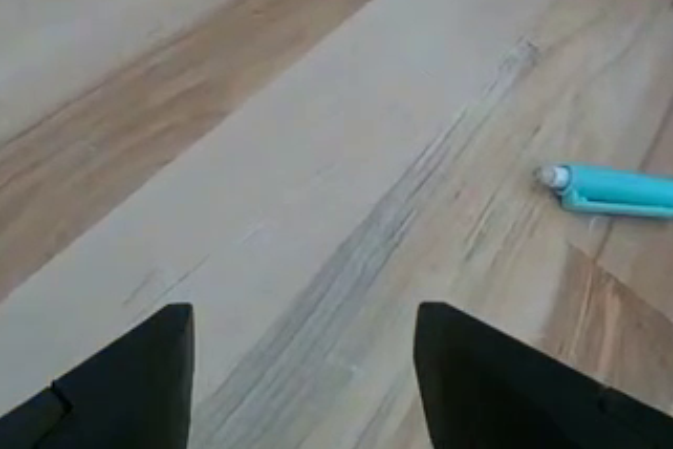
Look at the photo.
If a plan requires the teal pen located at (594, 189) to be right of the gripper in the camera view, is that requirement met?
yes
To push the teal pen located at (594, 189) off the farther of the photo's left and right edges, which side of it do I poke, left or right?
right
